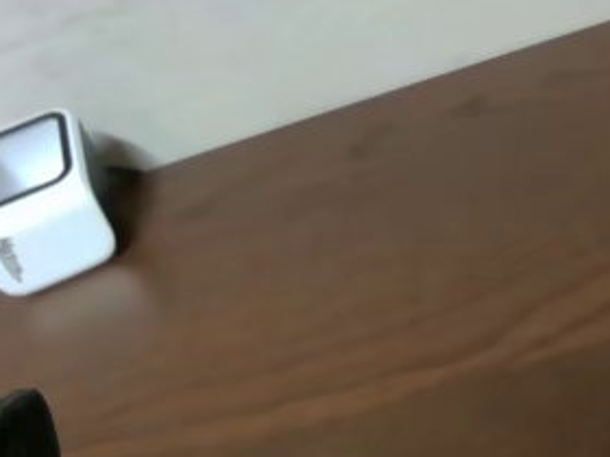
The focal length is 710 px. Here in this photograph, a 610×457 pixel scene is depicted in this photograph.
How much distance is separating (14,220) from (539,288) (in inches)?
13.96

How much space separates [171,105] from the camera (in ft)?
2.047

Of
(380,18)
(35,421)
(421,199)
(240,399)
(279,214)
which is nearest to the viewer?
(35,421)

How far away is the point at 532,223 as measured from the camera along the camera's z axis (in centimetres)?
39.5

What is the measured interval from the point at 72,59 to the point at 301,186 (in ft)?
0.745

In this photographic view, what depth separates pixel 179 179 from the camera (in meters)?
0.617

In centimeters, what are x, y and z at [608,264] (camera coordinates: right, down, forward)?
(15.5, 1.9, 34.4)

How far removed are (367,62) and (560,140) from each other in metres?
0.207

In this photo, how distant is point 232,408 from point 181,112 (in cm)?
33.1

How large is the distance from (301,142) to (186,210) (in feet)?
0.355

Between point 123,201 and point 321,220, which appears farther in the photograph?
point 123,201

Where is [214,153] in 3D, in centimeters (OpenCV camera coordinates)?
(-7.7, -6.7, 63.5)

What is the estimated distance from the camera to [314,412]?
34.1 centimetres

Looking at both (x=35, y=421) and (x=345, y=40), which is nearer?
(x=35, y=421)

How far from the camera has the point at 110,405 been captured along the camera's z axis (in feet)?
1.324

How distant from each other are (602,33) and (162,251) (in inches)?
15.66

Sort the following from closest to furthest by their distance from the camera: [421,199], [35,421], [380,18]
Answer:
[35,421], [421,199], [380,18]

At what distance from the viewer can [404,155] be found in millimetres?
511

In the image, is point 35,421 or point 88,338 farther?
point 88,338

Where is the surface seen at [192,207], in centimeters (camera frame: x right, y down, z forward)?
(-8.4, -1.7, 56.6)

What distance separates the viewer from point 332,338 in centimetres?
37.9

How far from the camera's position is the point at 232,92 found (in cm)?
61.7

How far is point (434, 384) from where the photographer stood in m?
0.326
